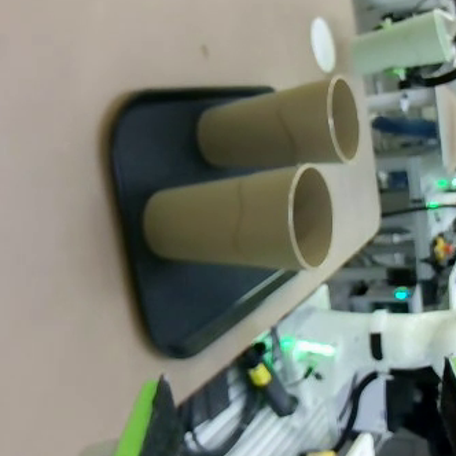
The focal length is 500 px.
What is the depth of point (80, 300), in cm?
38.2
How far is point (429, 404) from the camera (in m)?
2.557
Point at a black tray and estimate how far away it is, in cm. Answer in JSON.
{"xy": [192, 304], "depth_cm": 50.6}
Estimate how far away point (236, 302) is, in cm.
57.6
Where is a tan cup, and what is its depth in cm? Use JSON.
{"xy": [268, 219], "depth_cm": 37.0}
